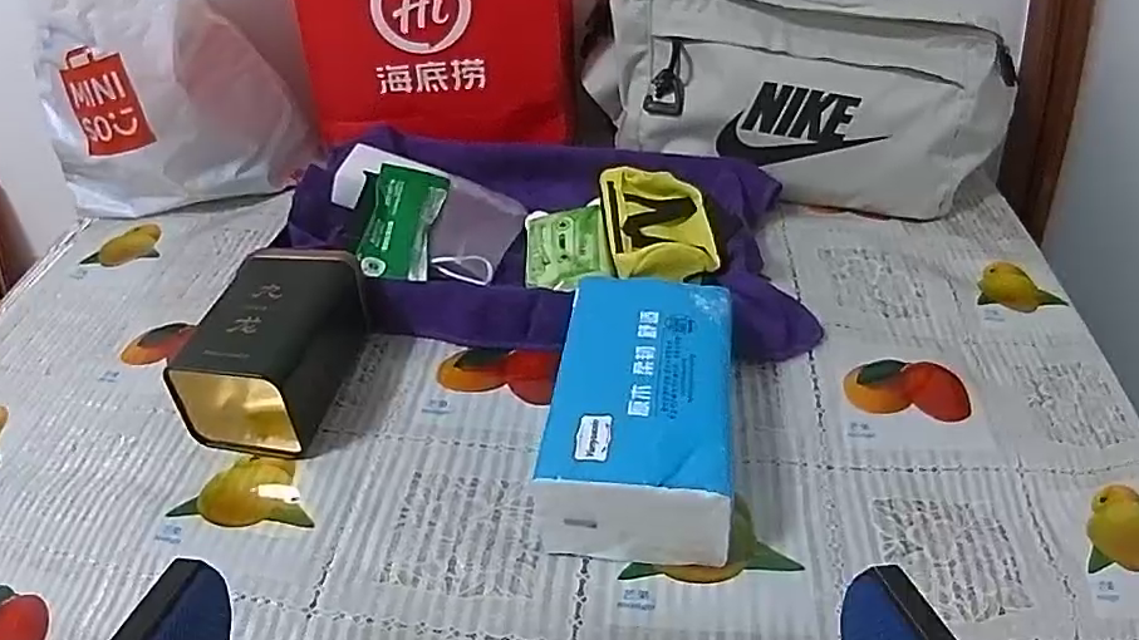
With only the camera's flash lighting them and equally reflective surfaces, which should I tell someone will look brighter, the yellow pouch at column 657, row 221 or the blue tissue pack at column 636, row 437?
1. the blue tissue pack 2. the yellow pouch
1.
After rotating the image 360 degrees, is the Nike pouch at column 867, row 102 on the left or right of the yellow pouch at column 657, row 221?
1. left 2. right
2.
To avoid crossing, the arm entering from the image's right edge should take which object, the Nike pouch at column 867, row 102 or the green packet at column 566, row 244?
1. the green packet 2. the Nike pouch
2.
